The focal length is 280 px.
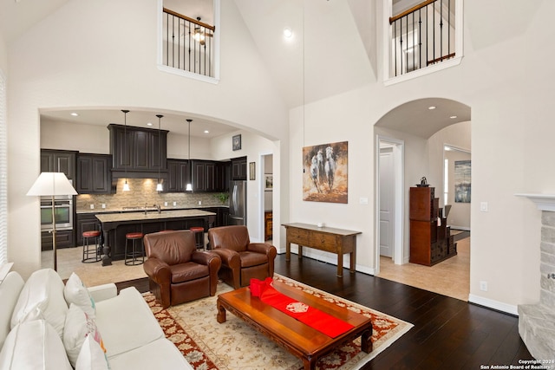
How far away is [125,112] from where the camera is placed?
20.4 ft

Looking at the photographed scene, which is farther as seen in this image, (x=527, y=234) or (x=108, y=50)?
(x=108, y=50)

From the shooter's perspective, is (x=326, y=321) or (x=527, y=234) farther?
(x=527, y=234)

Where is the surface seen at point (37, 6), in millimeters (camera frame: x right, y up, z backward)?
(-2868, 2137, -3318)

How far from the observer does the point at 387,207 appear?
231 inches

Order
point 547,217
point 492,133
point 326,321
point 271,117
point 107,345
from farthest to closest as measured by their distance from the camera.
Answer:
point 271,117 → point 492,133 → point 547,217 → point 326,321 → point 107,345

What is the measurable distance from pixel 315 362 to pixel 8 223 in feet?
13.1

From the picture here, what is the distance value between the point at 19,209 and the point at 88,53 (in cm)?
230

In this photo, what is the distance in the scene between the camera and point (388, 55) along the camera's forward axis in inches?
176

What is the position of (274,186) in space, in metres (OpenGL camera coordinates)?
(-0.07, -0.04, -6.32)

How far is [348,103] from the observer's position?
5.12m

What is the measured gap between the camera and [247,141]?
25.5 ft

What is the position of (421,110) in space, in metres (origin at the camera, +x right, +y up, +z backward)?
(2.39, 1.23, -4.59)

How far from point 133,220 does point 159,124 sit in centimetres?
295

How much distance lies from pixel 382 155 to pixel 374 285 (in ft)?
9.60

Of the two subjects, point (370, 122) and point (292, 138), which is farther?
point (292, 138)

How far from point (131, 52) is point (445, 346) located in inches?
216

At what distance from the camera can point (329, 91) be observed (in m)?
5.33

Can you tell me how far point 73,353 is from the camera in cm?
153

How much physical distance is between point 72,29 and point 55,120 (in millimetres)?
4370

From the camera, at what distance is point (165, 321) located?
124 inches

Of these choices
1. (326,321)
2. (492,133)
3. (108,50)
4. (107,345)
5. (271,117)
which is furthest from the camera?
(271,117)

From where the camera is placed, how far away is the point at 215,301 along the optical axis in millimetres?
3641
